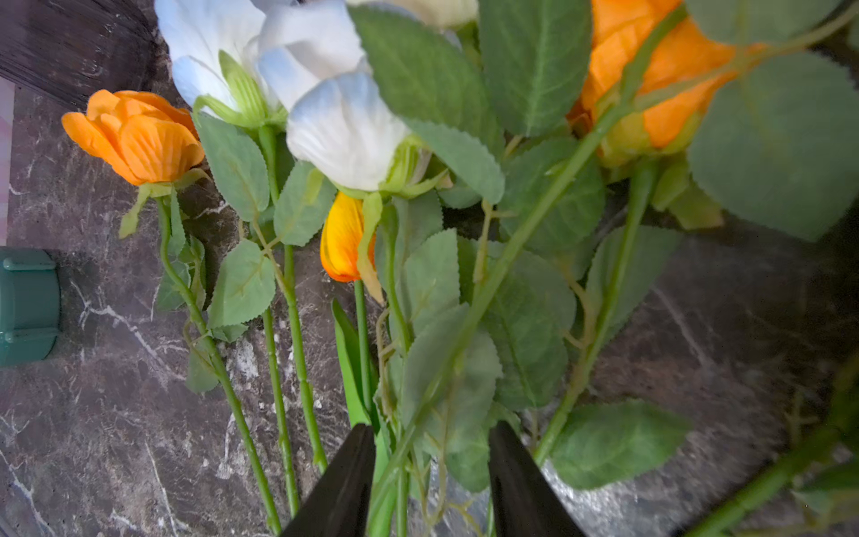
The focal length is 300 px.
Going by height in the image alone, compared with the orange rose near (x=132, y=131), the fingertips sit lower.
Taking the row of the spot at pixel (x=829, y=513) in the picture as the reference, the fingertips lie above it.
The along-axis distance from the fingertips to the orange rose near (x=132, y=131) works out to 15 cm.
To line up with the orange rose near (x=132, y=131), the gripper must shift left.
